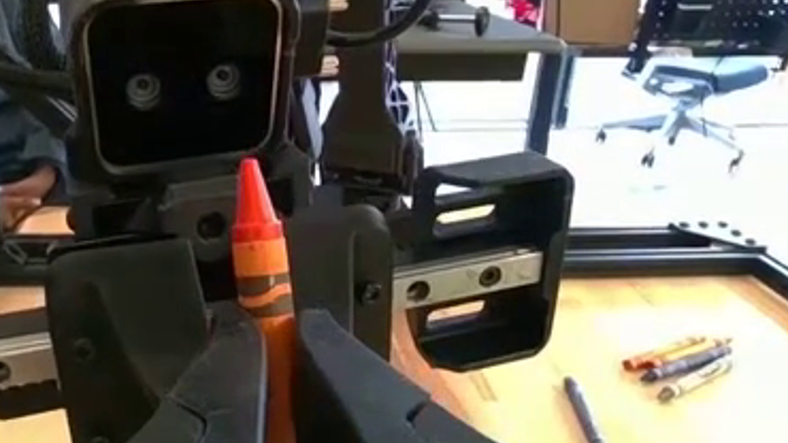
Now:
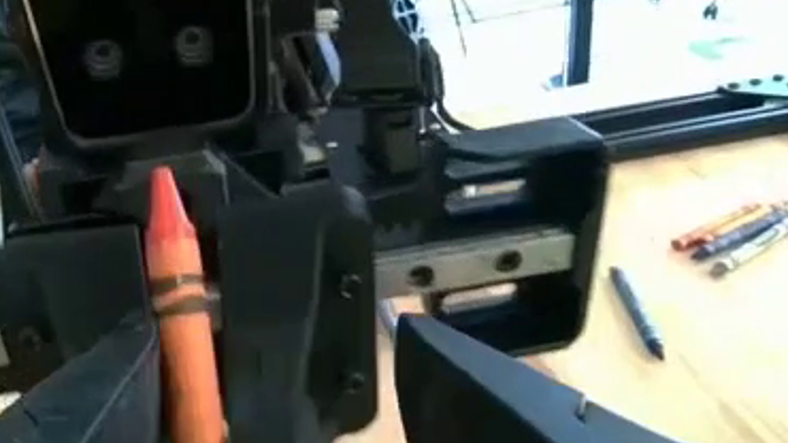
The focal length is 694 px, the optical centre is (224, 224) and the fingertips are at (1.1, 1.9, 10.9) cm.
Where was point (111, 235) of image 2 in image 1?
[166, 249]
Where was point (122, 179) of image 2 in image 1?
[162, 201]
